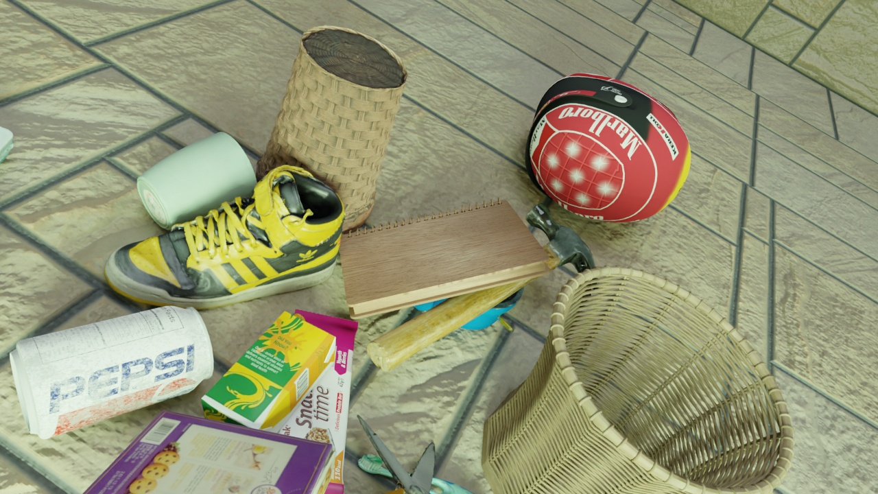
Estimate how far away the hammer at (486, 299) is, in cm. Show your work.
Opposite edges: (366, 351), (583, 241)
Real span parallel to the image plane ~ 26.8 cm
Span in the image = sqrt((583 - 366)**2 + (351 - 241)**2) = 243 px
Focal length ~ 630 px
Distance from the camera = focal length * real span / span in the image = 630 * 26.8 / 243 = 69.5 cm
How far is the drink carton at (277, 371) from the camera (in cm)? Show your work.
Opposite edges: (320, 328), (230, 422)
Real span parallel to the image plane ~ 11.9 cm
Span in the image = sqrt((320 - 230)**2 + (422 - 328)**2) = 130 px
Distance from the camera = focal length * real span / span in the image = 630 * 11.9 / 130 = 57.7 cm
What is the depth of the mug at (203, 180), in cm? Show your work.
Opposite edges: (143, 204), (249, 159)
Real span parallel to the image plane ~ 12.8 cm
Span in the image = sqrt((249 - 143)**2 + (204 - 159)**2) = 115 px
Distance from the camera = focal length * real span / span in the image = 630 * 12.8 / 115 = 70.1 cm
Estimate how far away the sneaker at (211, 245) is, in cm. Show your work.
Opposite edges: (129, 299), (336, 193)
Real span parallel to the image plane ~ 23.5 cm
Span in the image = sqrt((336 - 129)**2 + (299 - 193)**2) = 233 px
Distance from the camera = focal length * real span / span in the image = 630 * 23.5 / 233 = 63.5 cm
